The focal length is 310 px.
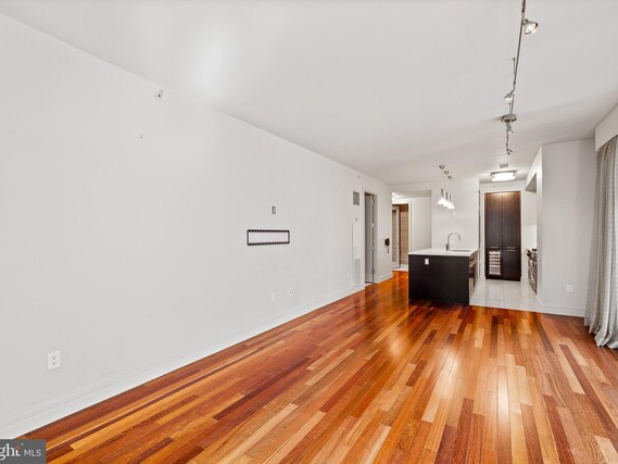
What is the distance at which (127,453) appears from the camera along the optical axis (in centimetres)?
187

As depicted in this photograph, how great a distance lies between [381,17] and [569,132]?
149 inches

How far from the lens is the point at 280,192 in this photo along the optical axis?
14.8 feet

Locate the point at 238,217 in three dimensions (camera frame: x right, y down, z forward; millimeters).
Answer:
(-850, -172, 3798)

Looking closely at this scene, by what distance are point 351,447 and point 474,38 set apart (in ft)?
9.17

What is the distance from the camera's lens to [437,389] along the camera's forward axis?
99.1 inches

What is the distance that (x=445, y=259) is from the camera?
18.4ft

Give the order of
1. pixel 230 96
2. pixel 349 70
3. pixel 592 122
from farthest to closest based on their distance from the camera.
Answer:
pixel 592 122 > pixel 230 96 > pixel 349 70

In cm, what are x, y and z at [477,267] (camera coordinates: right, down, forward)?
(406, 86, 735)

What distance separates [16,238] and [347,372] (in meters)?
2.71

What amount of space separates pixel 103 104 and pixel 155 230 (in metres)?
1.10

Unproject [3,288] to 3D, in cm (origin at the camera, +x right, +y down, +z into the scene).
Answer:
(-195, 36, 205)

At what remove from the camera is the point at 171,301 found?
119 inches

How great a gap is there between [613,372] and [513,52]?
2937 mm

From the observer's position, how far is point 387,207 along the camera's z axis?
8506mm

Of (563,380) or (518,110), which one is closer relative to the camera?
(563,380)

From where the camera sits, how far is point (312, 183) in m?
5.26

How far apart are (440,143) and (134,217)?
420cm

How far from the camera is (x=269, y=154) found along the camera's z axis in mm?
4327

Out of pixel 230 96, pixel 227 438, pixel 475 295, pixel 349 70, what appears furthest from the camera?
pixel 475 295

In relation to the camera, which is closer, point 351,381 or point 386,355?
point 351,381

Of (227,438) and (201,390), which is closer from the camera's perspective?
(227,438)

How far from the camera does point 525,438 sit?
1.90 m
